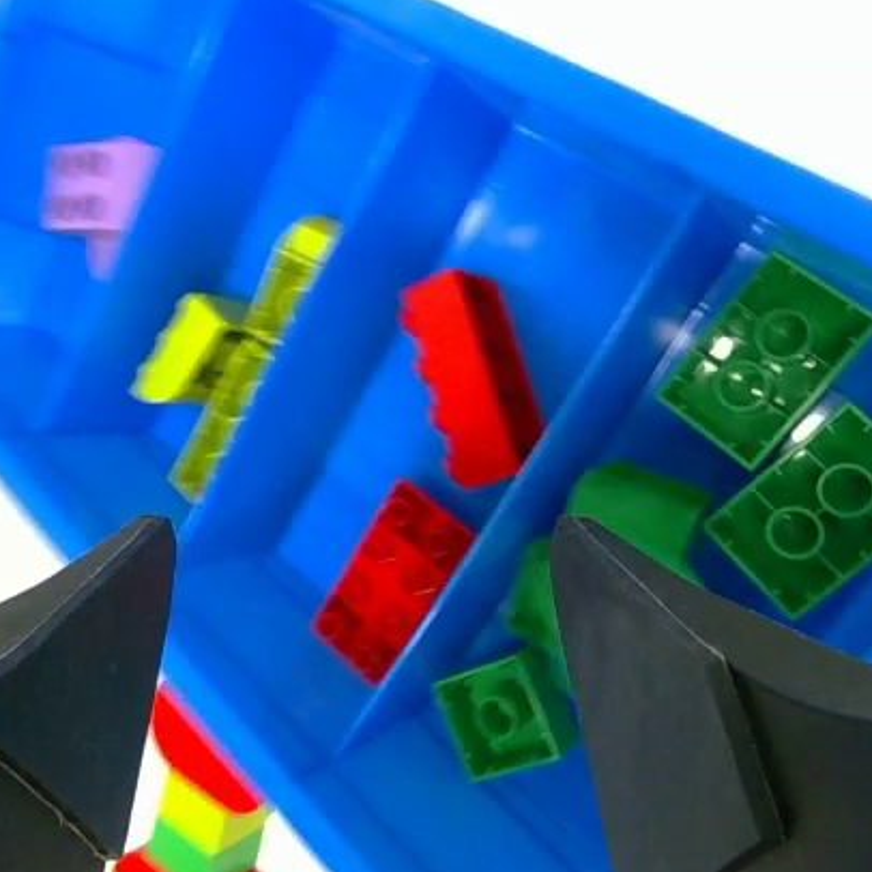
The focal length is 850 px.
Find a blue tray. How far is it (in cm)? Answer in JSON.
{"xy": [297, 84], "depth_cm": 30.4}
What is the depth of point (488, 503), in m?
0.274
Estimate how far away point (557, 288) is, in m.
0.264
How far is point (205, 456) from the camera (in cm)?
31.4
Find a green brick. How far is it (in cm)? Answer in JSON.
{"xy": [845, 492], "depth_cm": 20.4}
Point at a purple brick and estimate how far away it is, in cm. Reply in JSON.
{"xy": [95, 181], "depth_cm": 30.7}
